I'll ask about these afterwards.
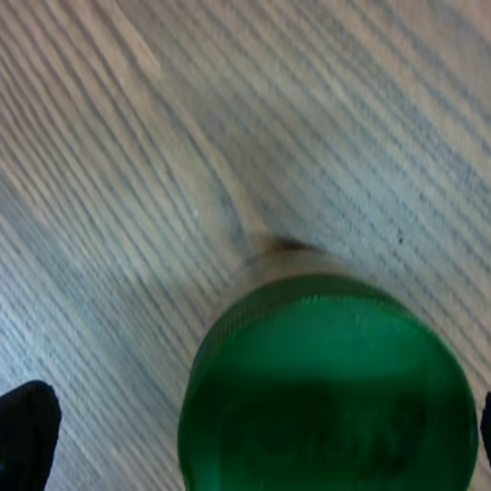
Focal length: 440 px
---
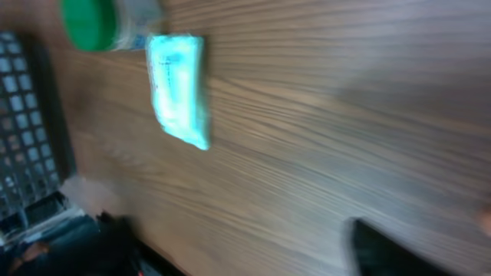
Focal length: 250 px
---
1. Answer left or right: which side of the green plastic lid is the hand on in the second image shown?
Right
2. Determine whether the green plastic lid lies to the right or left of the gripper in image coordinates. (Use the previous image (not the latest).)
Right
